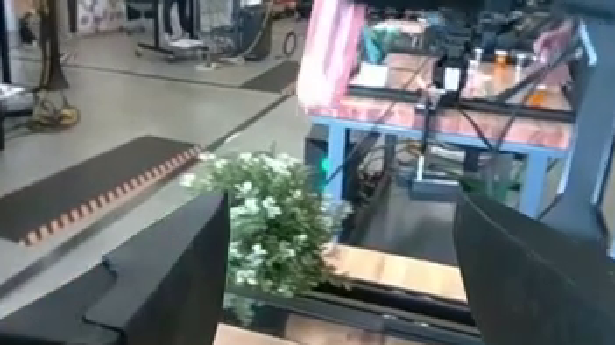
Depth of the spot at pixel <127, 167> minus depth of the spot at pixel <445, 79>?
1.85 metres

